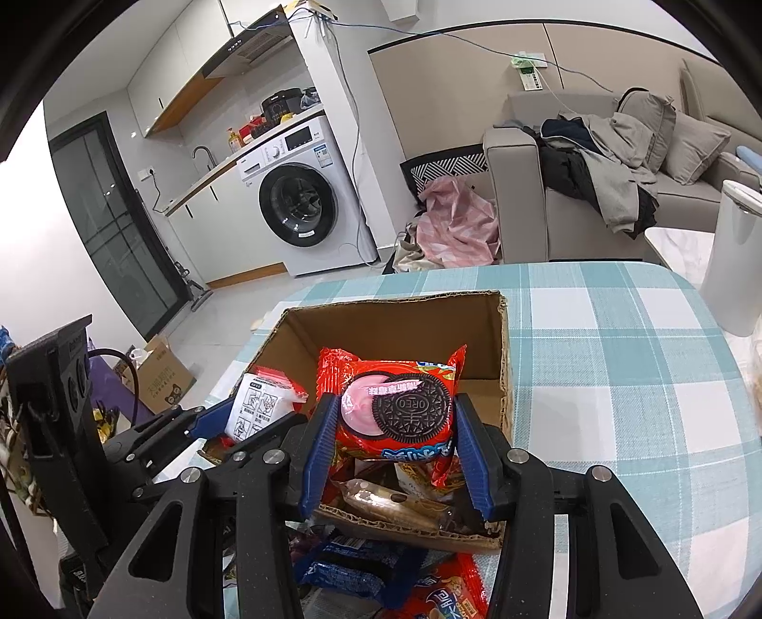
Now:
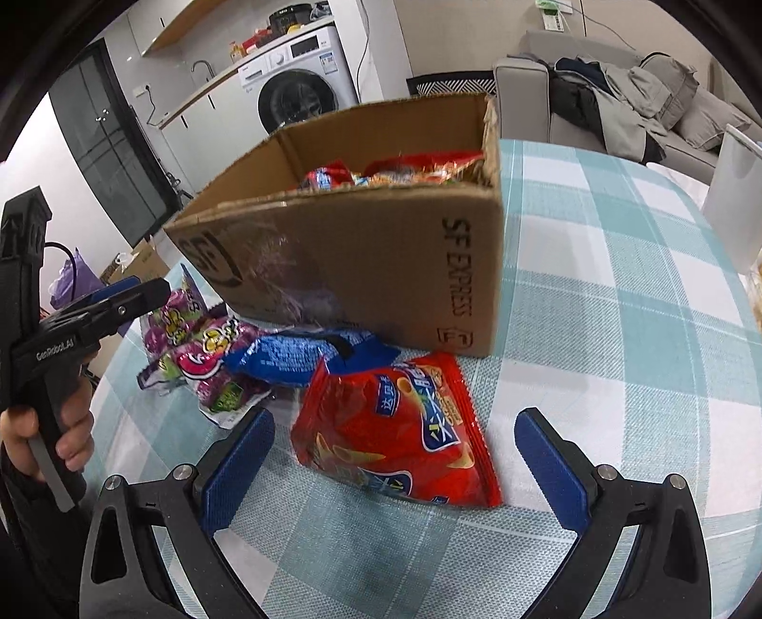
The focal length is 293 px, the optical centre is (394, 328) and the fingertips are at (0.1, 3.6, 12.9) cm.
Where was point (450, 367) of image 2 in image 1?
[468, 568]
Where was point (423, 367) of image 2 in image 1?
[446, 586]
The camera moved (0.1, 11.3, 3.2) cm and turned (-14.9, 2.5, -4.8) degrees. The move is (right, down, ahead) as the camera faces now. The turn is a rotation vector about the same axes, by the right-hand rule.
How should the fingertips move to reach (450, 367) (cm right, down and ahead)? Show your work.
Match in image 1: (468, 568)
Lens distortion: too large to triangulate
Depth by eye ≈ 17.3 cm
Right of the camera = (x - centre x) × depth / focal length = (450 - 394) × 17.3 / 293 = 3.3 cm
Down from the camera = (y - centre y) × depth / focal length = (367 - 328) × 17.3 / 293 = 2.3 cm
From the fingertips = (right, down, depth) - fingertips = (3.3, 2.3, 17.3) - (0.1, 3.6, 12.9) = (3.2, -1.3, 4.4) cm
Is that point where the fingertips would close? no
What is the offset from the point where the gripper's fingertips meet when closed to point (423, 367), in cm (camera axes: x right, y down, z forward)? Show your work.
Match in image 1: (446, 586)
Lens distortion: too large to triangulate
Depth by eye ≈ 14.7 cm
Right of the camera = (x - centre x) × depth / focal length = (423 - 394) × 14.7 / 293 = 1.5 cm
Down from the camera = (y - centre y) × depth / focal length = (367 - 328) × 14.7 / 293 = 2.0 cm
From the fingertips = (right, down, depth) - fingertips = (1.5, 2.0, 14.7) - (0.1, 3.6, 12.9) = (1.4, -1.6, 1.8) cm
Is that point where the fingertips would close? no
